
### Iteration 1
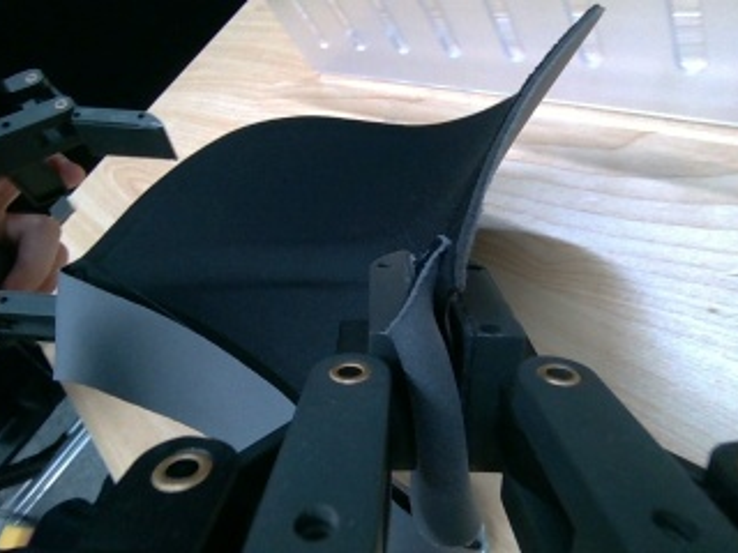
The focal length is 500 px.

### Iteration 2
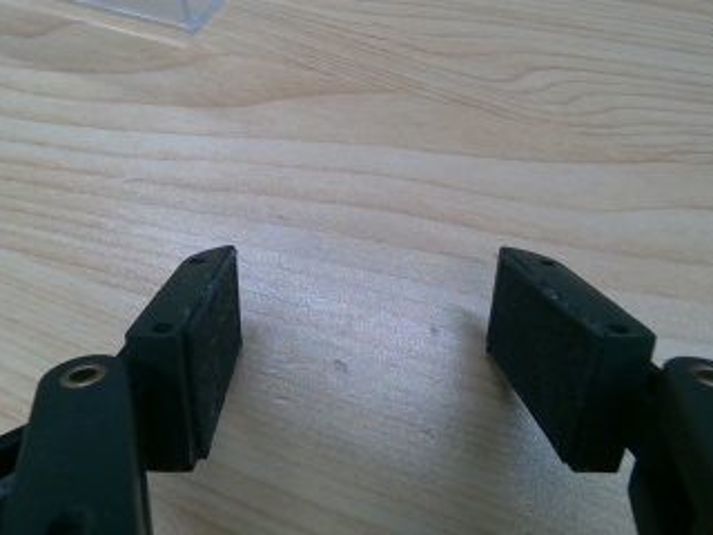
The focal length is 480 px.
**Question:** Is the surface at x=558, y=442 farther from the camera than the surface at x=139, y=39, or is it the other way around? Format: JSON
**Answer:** {"result": "surface at x=139, y=39"}

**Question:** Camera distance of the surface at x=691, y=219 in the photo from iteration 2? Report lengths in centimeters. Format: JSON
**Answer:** {"result_cm": 13.0}

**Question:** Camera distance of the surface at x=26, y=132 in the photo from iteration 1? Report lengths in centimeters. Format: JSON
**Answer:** {"result_cm": 23.1}

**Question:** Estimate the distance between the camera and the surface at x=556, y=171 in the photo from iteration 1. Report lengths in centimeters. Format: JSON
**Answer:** {"result_cm": 22.1}

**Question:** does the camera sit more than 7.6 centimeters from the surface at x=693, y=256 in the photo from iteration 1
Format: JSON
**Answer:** {"result": true}

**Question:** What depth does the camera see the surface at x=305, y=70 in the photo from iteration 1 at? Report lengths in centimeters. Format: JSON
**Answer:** {"result_cm": 38.6}

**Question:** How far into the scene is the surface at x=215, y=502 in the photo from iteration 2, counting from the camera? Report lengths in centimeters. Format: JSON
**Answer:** {"result_cm": 8.9}

